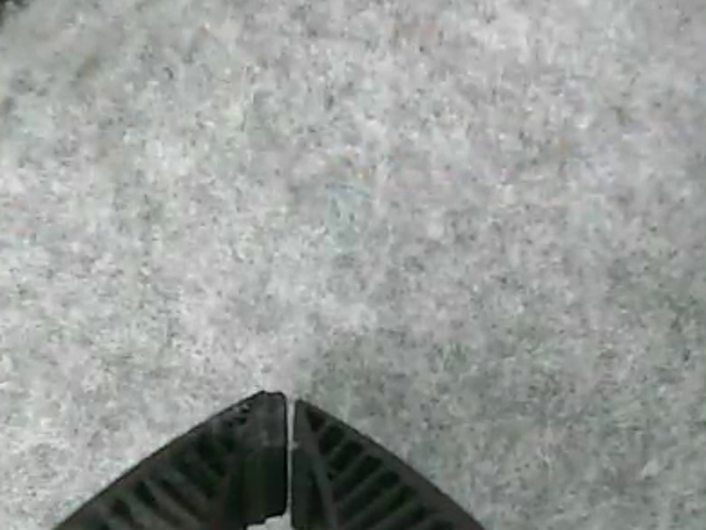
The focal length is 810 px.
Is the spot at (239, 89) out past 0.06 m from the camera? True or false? true
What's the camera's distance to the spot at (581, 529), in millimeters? Close to 134 mm.
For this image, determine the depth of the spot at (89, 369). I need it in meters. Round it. About 0.14 m from the camera.
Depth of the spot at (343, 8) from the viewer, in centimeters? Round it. Around 15 cm.
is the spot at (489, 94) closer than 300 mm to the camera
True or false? true
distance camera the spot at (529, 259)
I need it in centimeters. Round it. The camera is 14 cm from the spot at (529, 259).
